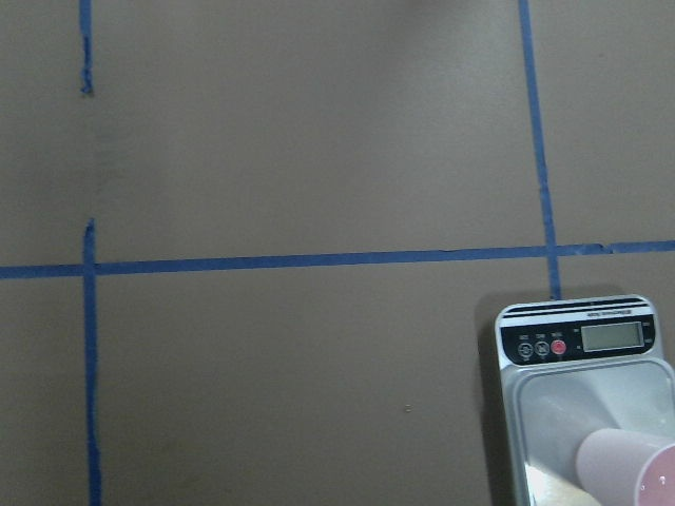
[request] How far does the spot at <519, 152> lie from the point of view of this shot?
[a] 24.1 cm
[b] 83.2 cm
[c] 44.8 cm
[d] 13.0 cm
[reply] c
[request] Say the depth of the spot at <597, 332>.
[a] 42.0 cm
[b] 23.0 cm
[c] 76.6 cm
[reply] a
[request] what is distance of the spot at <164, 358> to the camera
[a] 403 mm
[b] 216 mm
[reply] a
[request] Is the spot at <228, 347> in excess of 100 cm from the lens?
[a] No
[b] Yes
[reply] a
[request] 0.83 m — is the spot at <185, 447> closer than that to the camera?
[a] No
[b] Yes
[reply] b
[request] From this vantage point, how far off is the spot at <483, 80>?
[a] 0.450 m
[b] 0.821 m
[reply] a
